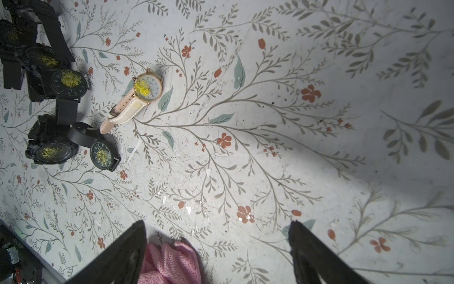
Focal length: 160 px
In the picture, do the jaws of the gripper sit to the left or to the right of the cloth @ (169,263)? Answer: Right
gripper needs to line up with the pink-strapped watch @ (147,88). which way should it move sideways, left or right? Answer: Left
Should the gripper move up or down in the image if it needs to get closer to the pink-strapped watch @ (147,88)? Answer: Up
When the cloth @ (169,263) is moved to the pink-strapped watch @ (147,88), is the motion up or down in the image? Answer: Up
